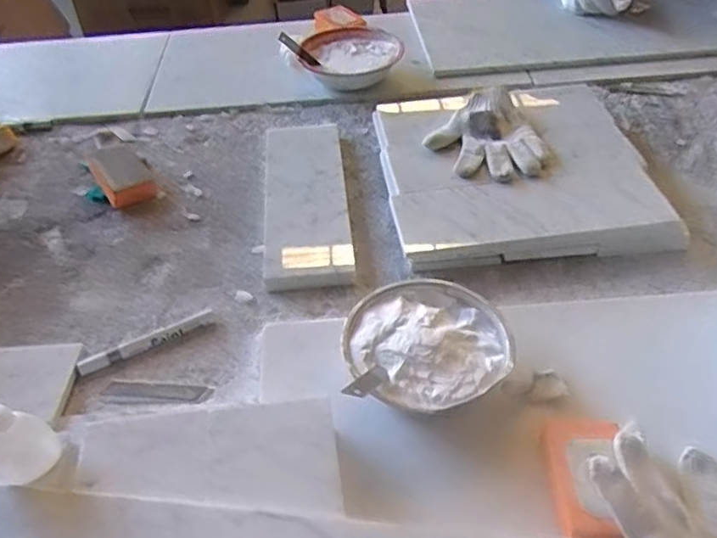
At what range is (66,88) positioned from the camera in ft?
3.181

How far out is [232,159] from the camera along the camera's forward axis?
86.1 cm

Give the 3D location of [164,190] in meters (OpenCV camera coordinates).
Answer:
(-0.252, -0.102, 0.802)

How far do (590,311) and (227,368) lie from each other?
0.369 metres

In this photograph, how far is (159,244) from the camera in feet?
2.437

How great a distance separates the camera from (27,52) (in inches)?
39.62

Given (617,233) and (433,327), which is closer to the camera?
(433,327)

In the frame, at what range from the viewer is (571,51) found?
0.997 metres

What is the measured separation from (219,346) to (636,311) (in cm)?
42.3

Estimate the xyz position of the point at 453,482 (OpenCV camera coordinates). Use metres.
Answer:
(0.078, 0.176, 0.520)

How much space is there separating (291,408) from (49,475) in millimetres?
195

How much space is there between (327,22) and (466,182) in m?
0.473

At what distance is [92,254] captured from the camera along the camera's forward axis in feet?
2.430

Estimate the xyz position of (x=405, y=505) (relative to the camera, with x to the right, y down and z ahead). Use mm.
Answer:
(37, 189, 504)

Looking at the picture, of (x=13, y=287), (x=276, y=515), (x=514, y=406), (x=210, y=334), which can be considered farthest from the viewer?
(x=13, y=287)

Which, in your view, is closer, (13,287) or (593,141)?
(13,287)

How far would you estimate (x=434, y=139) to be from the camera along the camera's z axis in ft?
2.587

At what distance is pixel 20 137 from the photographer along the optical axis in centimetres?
88.1

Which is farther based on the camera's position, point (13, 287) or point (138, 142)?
point (138, 142)

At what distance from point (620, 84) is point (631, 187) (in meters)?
0.306

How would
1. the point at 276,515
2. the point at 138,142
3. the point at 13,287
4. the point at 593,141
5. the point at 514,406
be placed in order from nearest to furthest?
the point at 276,515
the point at 514,406
the point at 13,287
the point at 593,141
the point at 138,142

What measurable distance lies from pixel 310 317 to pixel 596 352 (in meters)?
0.281

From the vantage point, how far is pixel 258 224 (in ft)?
2.481
